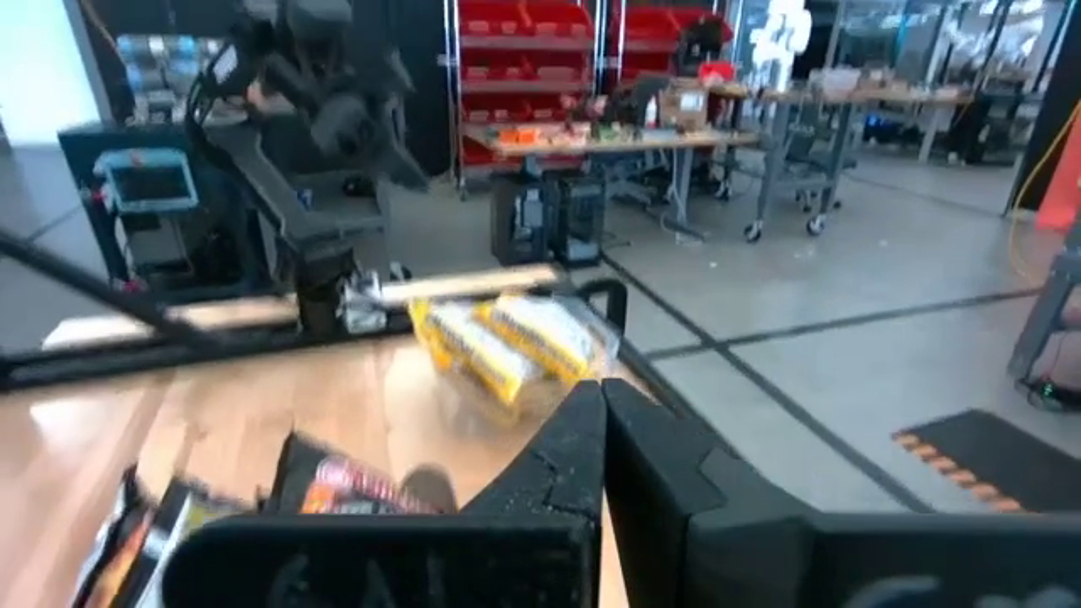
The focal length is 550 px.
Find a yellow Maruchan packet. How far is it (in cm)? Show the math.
Position in the image: (531, 321)
Edges: (499, 297), (590, 364)
Size in pixels = √((590 − 499)² + (364 − 297)²) = 113 px
Actual size ≈ 11.9 cm
Distance from the camera = focal length × actual size / size in pixels = 550 × 11.9 / 113 = 57.9 cm
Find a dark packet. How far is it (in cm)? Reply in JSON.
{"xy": [325, 483], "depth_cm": 32.6}
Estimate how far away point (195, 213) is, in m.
2.536
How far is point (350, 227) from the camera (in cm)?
288.4
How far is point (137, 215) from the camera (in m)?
2.391
